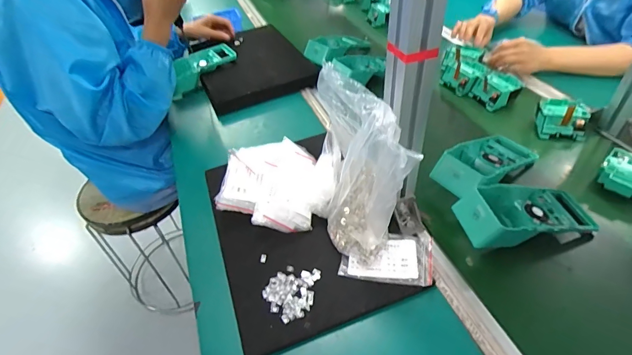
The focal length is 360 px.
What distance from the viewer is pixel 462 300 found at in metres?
0.45

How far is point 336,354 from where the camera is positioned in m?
0.42

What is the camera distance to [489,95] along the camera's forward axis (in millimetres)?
739

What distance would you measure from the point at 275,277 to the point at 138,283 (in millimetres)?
1119

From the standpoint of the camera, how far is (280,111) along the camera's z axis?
764 mm

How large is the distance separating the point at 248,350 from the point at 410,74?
366 mm

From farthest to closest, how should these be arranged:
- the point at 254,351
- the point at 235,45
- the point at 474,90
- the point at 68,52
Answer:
the point at 235,45
the point at 474,90
the point at 68,52
the point at 254,351

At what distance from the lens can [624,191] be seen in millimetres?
538

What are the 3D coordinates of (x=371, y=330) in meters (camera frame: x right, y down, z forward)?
(0.066, 0.184, 0.438)

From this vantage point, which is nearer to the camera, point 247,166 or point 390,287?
point 390,287

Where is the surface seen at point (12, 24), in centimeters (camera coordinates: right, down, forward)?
(-53.0, -26.7, 63.5)

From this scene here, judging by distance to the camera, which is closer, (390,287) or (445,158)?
(390,287)

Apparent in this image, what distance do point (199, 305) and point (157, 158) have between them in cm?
50.3

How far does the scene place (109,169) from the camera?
2.891 feet

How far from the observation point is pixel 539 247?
53.4cm

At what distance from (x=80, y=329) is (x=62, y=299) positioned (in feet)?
0.43

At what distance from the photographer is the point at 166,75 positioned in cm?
74.9

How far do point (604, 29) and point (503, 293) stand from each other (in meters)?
0.69

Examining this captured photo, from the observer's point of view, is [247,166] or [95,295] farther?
[95,295]

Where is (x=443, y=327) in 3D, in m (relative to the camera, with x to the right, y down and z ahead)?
(0.151, 0.178, 0.431)

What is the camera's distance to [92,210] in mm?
1060

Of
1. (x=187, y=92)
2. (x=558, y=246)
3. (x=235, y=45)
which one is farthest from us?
(x=235, y=45)

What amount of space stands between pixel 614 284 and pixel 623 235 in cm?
7.1
